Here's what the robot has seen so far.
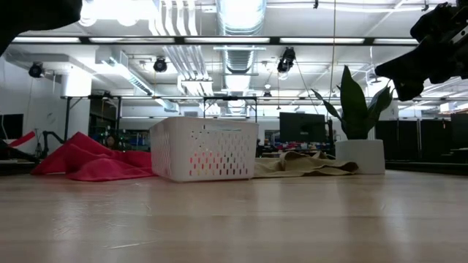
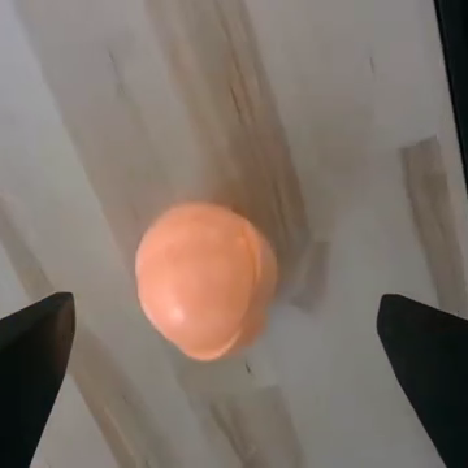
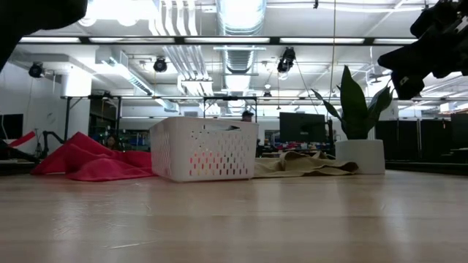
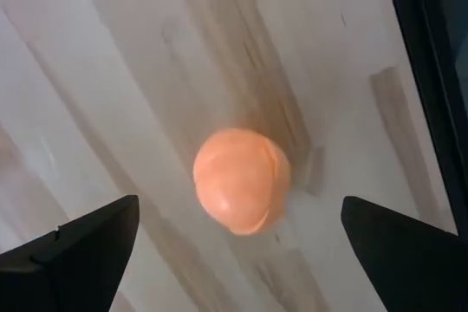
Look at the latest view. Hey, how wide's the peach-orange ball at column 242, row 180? Somewhere near 5.4 cm.
